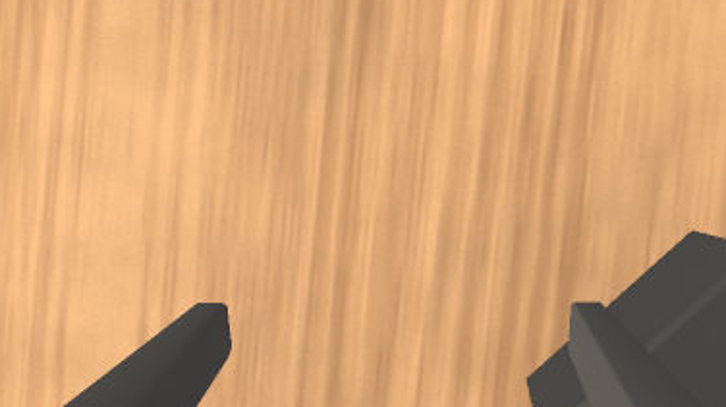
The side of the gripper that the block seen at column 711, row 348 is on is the right.
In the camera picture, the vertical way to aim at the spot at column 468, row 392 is down.
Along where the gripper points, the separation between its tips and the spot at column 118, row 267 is 5 centimetres.
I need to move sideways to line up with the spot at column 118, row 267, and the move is 8 centimetres to the left.
